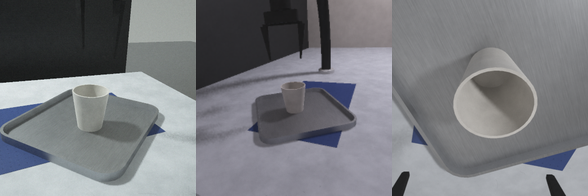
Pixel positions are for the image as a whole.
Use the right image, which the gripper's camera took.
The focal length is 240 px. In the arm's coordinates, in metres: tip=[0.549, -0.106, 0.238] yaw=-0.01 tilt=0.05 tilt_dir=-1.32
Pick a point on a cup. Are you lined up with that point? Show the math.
Cup: at (494, 96)
Spot straight below the gripper: (476, 70)
Error right in the picture ≈ 0.022 m
Error up in the picture ≈ -0.027 m
Picture right, in the arm's axes = (cos(yaw), sin(yaw)) = (cos(-0.01), sin(-0.01)) = (1.000, -0.010)
Picture up, in the arm's axes = (-sin(yaw), cos(yaw)) = (0.010, 1.000)
Move = error right * picture right + error up * picture up = 0.022 * (1.000, -0.010) + (-0.027) * (0.010, 1.000) = (0.022, -0.027) m
Target = tip + move = (0.549, -0.106) + (0.022, -0.027) = (0.571, -0.133) m
Distance to move = sqrt(0.022^2 + (-0.027)^2) = 0.035 m
Lined up (within 0.02 m)? 0.035 >= 0.02, so no
